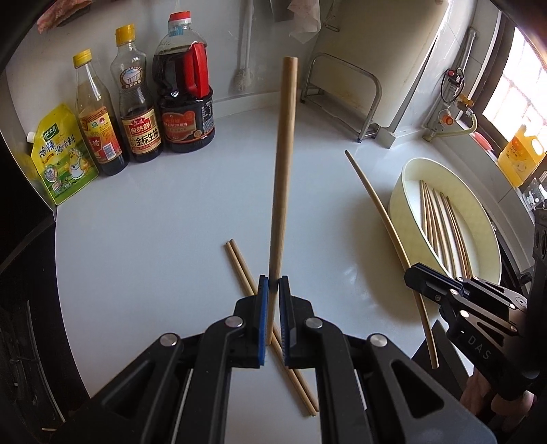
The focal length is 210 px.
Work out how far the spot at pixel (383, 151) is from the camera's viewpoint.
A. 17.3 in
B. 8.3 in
A
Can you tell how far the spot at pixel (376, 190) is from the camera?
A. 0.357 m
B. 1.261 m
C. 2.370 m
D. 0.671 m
A
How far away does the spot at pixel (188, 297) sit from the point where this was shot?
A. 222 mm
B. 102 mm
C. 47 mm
A
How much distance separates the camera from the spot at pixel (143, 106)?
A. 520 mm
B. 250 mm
B
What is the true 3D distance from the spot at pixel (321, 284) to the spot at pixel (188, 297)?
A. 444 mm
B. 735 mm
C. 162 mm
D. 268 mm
C
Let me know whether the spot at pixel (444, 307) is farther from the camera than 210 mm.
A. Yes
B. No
B
